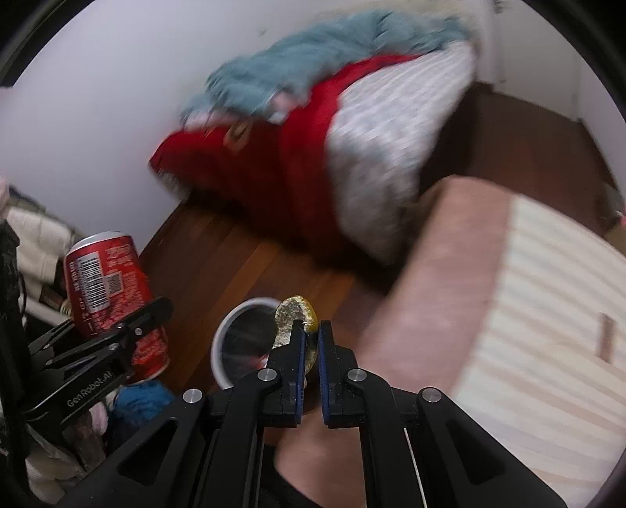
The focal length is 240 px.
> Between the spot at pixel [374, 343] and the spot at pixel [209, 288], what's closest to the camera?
the spot at pixel [374, 343]
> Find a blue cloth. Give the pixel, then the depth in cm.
[137, 398], 57.8 cm
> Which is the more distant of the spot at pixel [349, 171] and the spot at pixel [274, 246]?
the spot at pixel [274, 246]
